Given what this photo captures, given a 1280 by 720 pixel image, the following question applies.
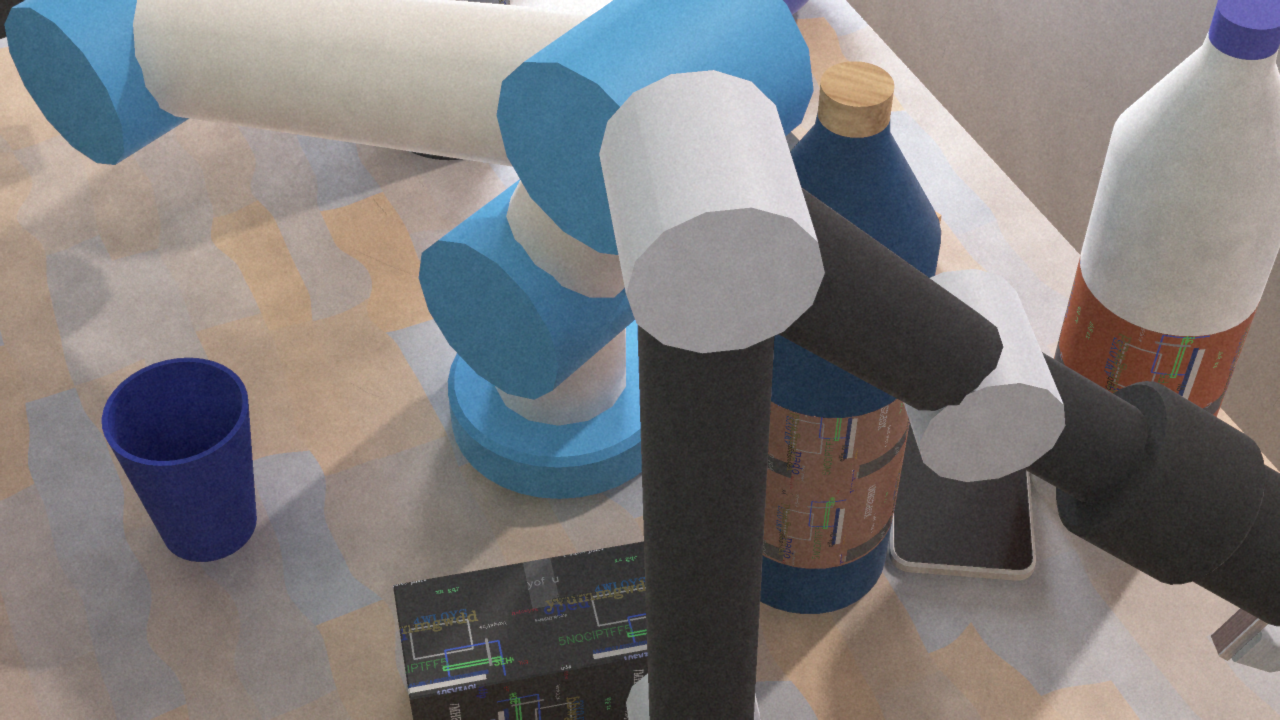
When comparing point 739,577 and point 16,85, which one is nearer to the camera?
point 739,577

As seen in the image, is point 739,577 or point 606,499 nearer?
point 739,577

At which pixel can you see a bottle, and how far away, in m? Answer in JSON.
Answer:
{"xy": [1183, 221], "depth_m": 0.765}

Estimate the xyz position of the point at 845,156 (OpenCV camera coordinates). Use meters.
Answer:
(0.085, -0.084, 0.702)

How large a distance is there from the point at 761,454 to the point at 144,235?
2.127ft

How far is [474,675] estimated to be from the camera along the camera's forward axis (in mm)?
774

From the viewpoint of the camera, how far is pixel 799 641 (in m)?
0.88

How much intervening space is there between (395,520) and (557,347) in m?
0.16

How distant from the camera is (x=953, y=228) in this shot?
1.09 meters

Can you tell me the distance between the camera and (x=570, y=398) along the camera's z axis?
0.92m

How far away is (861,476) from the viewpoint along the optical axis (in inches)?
32.03

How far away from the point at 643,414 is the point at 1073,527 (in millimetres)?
219

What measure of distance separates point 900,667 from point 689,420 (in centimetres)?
38.1

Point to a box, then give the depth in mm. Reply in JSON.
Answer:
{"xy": [527, 638], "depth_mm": 788}

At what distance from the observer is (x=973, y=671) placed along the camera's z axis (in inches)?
34.12

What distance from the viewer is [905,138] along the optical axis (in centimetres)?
115.6

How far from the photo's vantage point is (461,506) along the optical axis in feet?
3.08

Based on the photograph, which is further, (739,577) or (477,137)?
(477,137)

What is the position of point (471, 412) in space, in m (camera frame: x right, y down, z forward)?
(-0.093, 0.029, 0.940)
